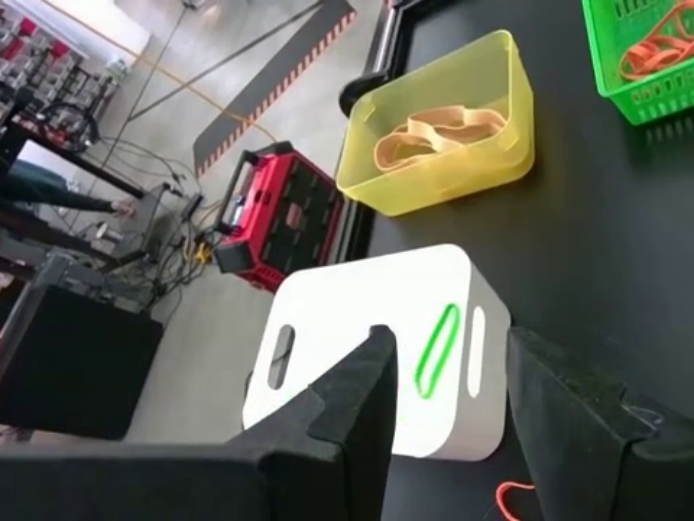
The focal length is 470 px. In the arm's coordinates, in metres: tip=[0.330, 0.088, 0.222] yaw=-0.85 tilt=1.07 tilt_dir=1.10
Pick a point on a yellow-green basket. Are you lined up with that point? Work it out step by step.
Yellow-green basket: at (441, 130)
Spot straight below the gripper: (656, 485)
Gap right in the image ~ -0.100 m
Gap up in the image ~ 0.327 m
Image right, in the arm's axes = (cos(yaw), sin(yaw)) = (cos(-0.85), sin(-0.85)) = (0.660, -0.751)
Image up, in the arm's axes = (-sin(yaw), cos(yaw)) = (0.751, 0.660)
Move = gap right * image right + gap up * image up = -0.100 * (0.660, -0.751) + 0.327 * (0.751, 0.660) = (0.180, 0.291) m
New position = tip + move = (0.330, 0.088) + (0.180, 0.291) = (0.510, 0.379) m
Length of the move = sqrt(0.180**2 + 0.291**2) = 0.342 m
Lined up (within 0.02 m)? 0.342 >= 0.02, so no
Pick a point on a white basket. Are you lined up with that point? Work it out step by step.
White basket: at (346, 311)
Spot straight below the gripper: (656, 485)
Gap right in the image ~ -0.214 m
Gap up in the image ~ 0.161 m
Image right, in the arm's axes = (cos(yaw), sin(yaw)) = (cos(-0.85), sin(-0.85)) = (0.660, -0.751)
Image up, in the arm's axes = (-sin(yaw), cos(yaw)) = (0.751, 0.660)
Move = gap right * image right + gap up * image up = -0.214 * (0.660, -0.751) + 0.161 * (0.751, 0.660) = (-0.020, 0.267) m
New position = tip + move = (0.330, 0.088) + (-0.020, 0.267) = (0.310, 0.355) m
Length of the move = sqrt((-0.020)**2 + 0.267**2) = 0.268 m
Lined up (within 0.02 m)? 0.268 >= 0.02, so no
